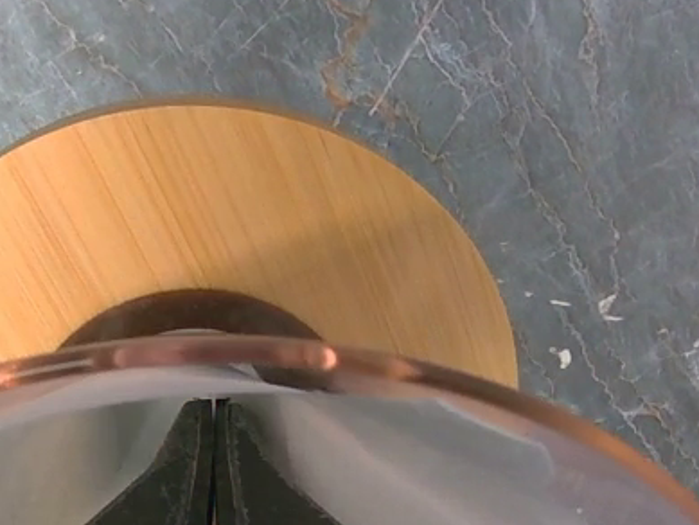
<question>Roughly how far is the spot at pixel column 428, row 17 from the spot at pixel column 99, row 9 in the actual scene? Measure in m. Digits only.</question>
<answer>0.107</answer>
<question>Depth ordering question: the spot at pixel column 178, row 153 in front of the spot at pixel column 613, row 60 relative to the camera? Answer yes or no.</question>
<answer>Yes</answer>
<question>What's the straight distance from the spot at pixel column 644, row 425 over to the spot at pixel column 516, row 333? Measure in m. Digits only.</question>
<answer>0.070</answer>
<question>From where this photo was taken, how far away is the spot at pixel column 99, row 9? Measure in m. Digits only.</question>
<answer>0.247</answer>
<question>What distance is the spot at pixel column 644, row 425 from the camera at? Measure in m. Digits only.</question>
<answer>0.330</answer>
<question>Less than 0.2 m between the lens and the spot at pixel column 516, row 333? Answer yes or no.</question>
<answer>No</answer>
